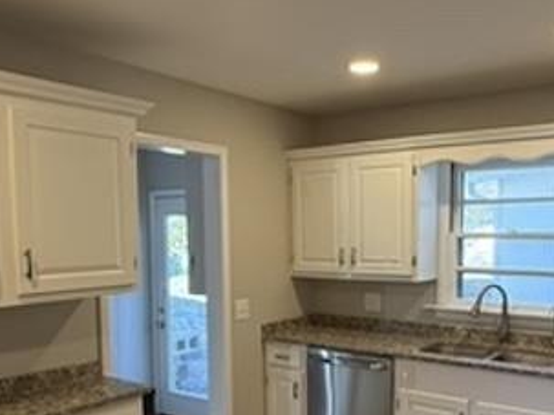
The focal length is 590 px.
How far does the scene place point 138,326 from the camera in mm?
5317

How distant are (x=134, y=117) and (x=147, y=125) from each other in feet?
1.81

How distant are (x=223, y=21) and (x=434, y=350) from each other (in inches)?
89.5

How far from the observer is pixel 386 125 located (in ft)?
14.4

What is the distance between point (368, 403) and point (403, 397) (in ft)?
0.82

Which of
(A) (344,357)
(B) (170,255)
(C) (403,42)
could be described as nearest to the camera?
(C) (403,42)

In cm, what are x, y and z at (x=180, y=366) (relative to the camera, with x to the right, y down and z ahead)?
(-86, 143, 519)

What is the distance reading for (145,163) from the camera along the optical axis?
536 cm

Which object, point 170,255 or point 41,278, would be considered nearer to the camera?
point 41,278

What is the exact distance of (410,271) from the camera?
383 cm

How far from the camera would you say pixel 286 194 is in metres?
4.40

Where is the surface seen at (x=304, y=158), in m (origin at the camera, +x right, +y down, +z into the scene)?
(0.20, -0.33, 4.31)

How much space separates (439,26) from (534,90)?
1363mm

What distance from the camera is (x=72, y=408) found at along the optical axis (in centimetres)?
246

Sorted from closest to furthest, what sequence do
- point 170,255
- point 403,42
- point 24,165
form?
1. point 24,165
2. point 403,42
3. point 170,255

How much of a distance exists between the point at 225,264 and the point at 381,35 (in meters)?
1.72

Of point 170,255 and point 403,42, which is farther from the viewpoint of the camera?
point 170,255

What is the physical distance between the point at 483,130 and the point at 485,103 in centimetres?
33

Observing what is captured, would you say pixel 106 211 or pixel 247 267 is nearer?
pixel 106 211

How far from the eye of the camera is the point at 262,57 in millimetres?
3209

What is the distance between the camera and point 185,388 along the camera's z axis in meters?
5.13

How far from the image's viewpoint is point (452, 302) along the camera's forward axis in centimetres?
400

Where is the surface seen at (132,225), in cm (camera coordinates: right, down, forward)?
(-69, 10, 287)
